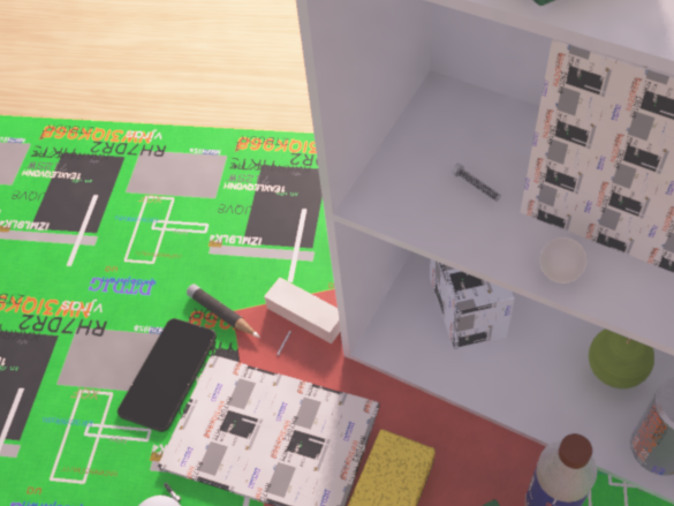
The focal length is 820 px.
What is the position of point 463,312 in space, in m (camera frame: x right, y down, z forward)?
(0.145, 0.069, 0.928)

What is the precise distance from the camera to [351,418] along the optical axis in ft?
3.140

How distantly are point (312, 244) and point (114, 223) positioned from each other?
0.936 ft

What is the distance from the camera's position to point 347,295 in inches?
35.65

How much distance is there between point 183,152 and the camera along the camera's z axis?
1.232 meters

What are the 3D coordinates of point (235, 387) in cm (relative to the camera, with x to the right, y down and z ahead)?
(-12.2, 16.3, 99.1)

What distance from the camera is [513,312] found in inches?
40.24

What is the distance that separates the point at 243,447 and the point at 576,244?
46.7 centimetres

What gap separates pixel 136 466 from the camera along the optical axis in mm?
955

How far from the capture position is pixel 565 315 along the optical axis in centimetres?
101.5

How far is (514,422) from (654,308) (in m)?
0.298

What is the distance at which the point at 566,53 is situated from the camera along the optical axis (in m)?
0.591

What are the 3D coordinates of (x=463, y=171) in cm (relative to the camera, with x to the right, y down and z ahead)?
(12.2, -7.8, 77.9)

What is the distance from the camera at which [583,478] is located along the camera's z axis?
770 mm

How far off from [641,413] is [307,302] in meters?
0.421

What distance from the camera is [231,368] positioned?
1.007 meters

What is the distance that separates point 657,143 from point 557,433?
16.97 inches
